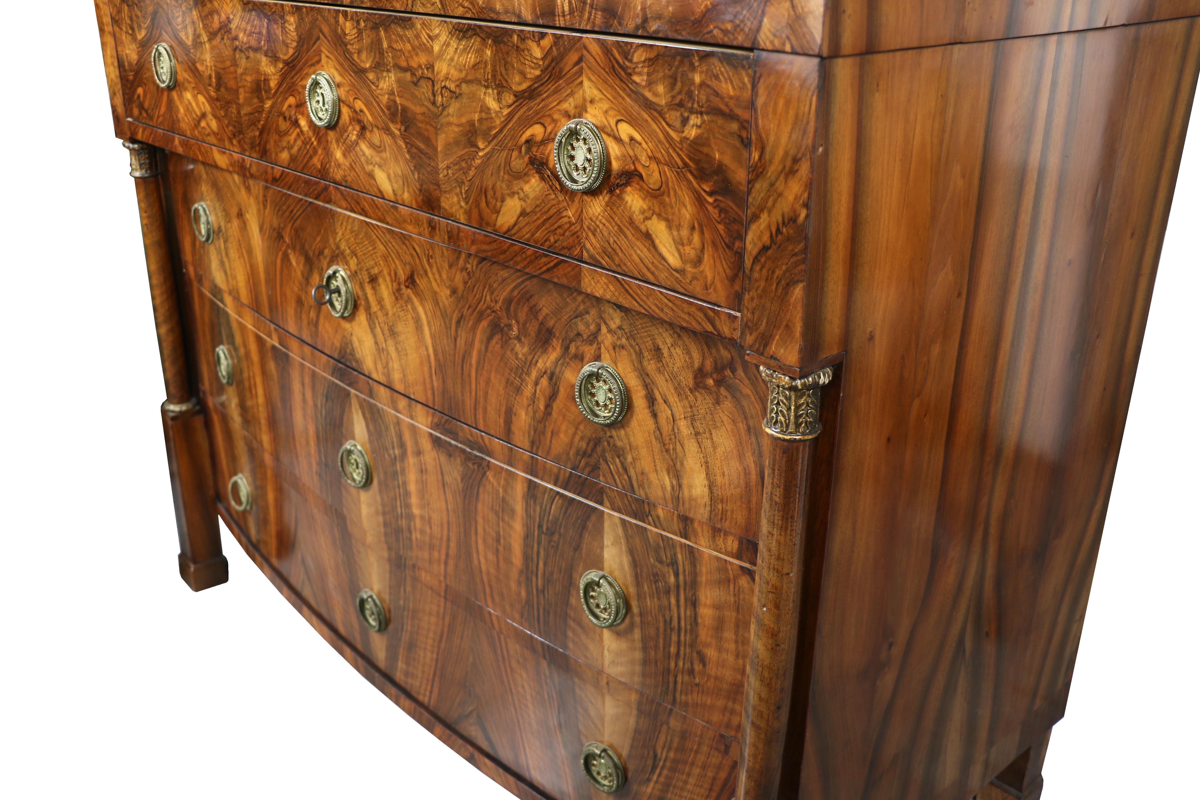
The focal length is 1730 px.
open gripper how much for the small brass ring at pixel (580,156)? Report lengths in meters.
About 0.058 m across.
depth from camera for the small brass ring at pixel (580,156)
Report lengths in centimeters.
The camera is 142.8 cm from the small brass ring at pixel (580,156).
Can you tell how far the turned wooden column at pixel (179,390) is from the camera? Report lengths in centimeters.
I'd say 227.2 cm.
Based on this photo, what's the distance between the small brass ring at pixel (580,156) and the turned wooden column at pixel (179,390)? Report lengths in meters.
1.017 m or so.
